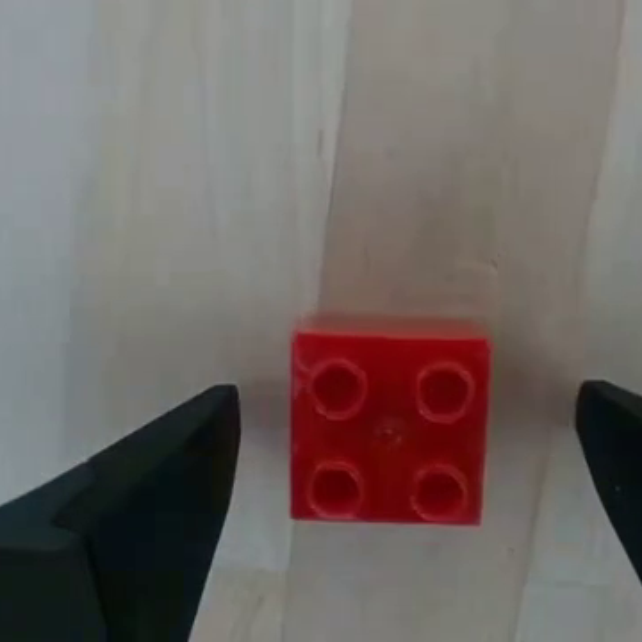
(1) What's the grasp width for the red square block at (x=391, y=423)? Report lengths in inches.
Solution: 1.2 in.
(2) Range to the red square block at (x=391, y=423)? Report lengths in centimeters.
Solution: 9.1 cm.
